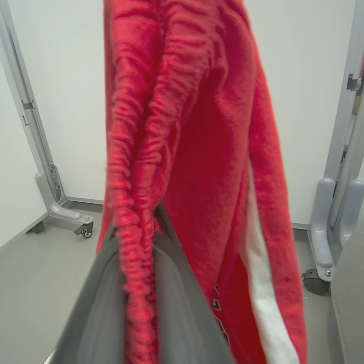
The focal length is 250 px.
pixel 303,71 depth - 26 inches
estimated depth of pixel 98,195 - 39 inches
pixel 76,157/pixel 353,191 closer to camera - pixel 353,191
